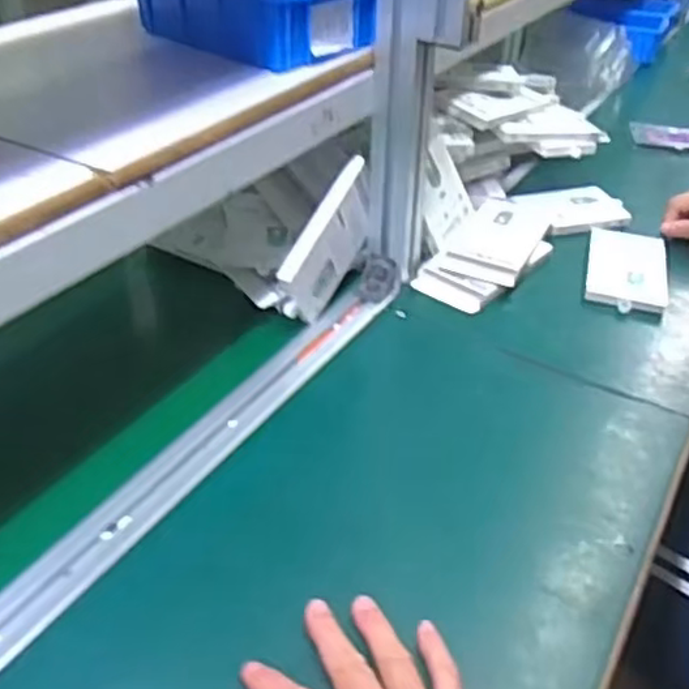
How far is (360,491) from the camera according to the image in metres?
0.709

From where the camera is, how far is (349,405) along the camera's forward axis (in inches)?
27.75

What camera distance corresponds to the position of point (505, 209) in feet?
2.855

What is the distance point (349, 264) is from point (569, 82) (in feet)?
2.241

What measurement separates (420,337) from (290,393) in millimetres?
139

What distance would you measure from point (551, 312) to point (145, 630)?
44.4 cm

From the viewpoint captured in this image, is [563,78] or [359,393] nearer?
[359,393]

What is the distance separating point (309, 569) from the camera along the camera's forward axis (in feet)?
2.225

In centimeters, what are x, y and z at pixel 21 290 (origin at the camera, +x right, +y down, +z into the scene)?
(-17.5, -3.0, 44.4)

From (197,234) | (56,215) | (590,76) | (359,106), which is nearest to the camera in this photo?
(56,215)

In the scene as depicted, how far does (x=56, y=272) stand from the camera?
459 mm

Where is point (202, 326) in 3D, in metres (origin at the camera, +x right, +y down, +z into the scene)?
(-0.191, -0.025, 1.098)

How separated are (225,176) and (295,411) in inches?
8.45

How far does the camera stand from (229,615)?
631mm

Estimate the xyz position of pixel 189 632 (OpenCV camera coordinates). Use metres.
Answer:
(-0.111, 0.207, 0.607)

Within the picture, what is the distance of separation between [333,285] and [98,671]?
36.3cm

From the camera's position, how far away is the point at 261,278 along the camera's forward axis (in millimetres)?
718

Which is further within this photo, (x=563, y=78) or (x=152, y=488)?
(x=563, y=78)

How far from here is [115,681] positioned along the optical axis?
559 millimetres

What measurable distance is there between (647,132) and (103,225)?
879 mm

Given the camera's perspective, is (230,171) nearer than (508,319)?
Yes

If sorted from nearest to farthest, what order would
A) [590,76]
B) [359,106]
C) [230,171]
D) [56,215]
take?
[56,215] < [230,171] < [359,106] < [590,76]

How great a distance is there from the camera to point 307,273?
702 millimetres
